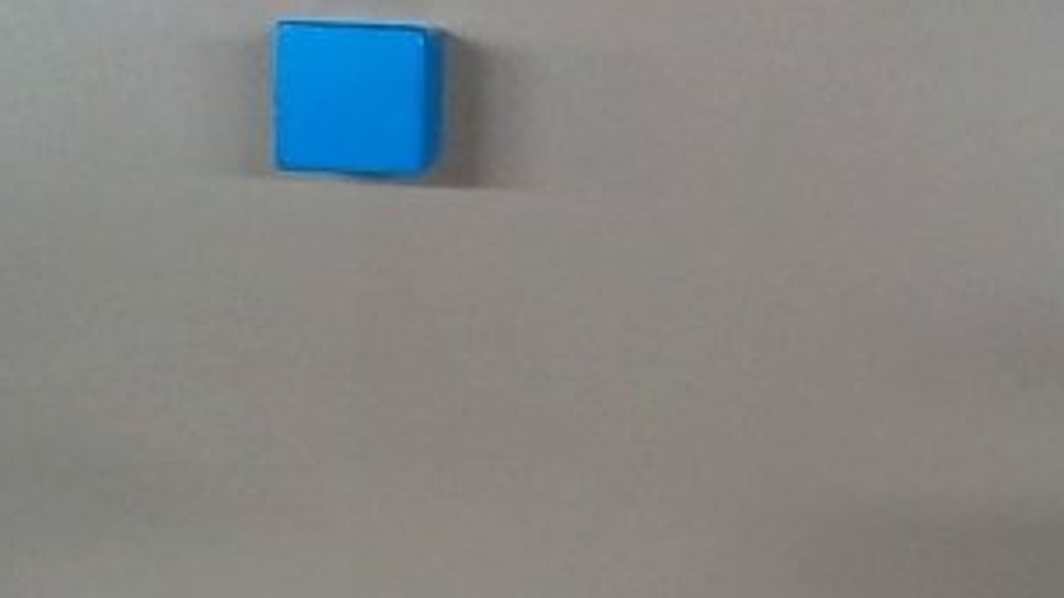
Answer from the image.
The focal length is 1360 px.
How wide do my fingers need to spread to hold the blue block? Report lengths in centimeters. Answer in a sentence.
To fit around the blue block, the fingers should spread 5.4 centimeters.

